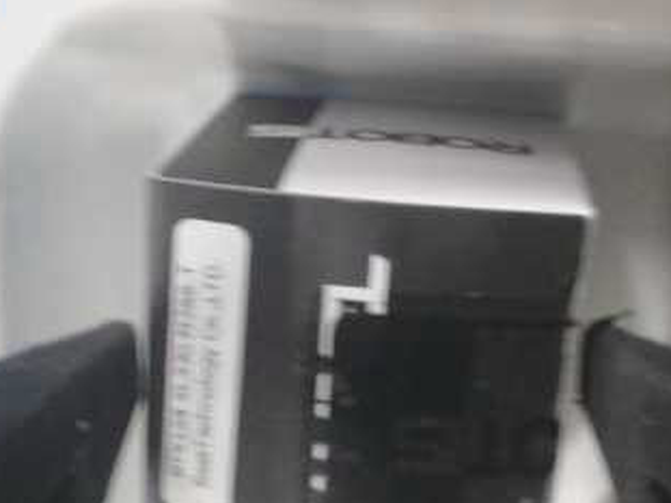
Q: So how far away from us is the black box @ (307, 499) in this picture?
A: 0.157 m
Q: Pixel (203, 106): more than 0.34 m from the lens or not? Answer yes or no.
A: no
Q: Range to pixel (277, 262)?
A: 0.151 m
